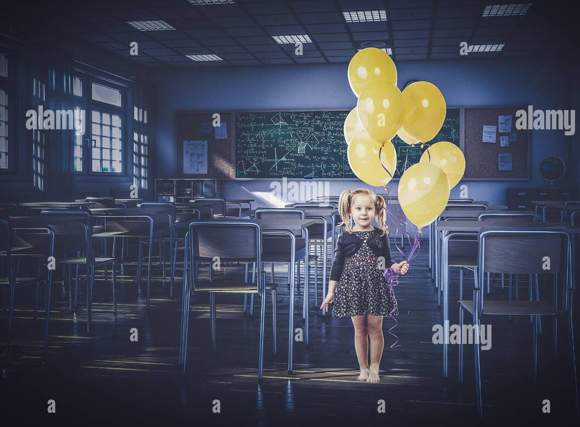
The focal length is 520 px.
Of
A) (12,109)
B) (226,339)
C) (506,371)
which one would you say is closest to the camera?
(506,371)

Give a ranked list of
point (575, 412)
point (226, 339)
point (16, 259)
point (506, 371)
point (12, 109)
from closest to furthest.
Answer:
point (575, 412), point (506, 371), point (226, 339), point (16, 259), point (12, 109)

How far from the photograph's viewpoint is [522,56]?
28.2ft

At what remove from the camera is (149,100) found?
9.61 meters

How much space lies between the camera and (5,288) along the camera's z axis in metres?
4.46

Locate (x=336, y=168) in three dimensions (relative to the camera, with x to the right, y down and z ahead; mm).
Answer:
(838, -811, 9306)

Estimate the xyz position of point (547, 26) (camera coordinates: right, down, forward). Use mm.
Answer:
(3476, -2515, 6966)

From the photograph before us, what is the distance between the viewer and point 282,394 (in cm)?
224

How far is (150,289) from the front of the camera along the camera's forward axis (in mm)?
4647

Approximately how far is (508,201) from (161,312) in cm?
674

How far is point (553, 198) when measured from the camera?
827 centimetres

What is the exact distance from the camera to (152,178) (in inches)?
386

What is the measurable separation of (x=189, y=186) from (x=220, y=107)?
1574 mm

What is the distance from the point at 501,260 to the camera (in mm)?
2117

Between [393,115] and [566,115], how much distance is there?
646 centimetres

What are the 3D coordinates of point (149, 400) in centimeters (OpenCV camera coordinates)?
(-59, 79, 218)

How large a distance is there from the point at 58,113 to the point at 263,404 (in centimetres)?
635

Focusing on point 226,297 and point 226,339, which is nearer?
point 226,339

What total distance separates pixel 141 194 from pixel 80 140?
1.78 m

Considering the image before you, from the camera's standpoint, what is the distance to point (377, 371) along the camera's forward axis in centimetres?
238

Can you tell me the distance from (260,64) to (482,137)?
13.4 feet

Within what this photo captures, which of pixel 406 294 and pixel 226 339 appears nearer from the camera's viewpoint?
pixel 226 339
